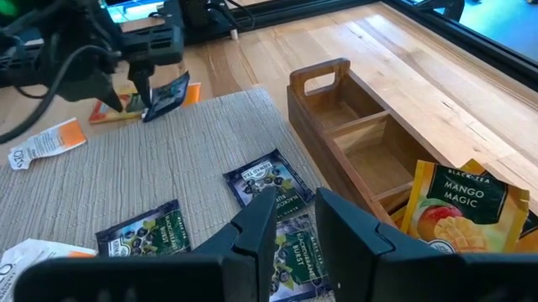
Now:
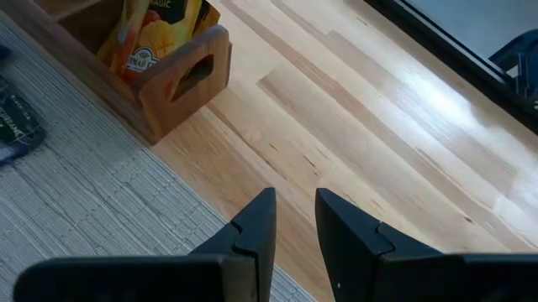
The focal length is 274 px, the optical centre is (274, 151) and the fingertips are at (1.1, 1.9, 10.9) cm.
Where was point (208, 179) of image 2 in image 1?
out of view
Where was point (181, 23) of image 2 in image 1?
[493, 226]
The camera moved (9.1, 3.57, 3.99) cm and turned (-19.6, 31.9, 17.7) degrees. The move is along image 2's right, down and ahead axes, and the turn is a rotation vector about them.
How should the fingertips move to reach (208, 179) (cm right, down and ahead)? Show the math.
Same point in image 1: out of view, so can't triangulate
Estimated depth ≈ 19.6 cm
Right of the camera = (x - centre x) · depth / focal length = (208 - 274) · 19.6 / 274 = -4.7 cm
Down from the camera = (y - centre y) · depth / focal length = (179 - 151) · 19.6 / 274 = 2.0 cm
Offset = (right, down, depth) - fingertips = (-4.7, 2.0, 19.6) - (1.1, 1.9, 10.9) = (-5.8, 0.1, 8.7) cm
Between the fingers? no
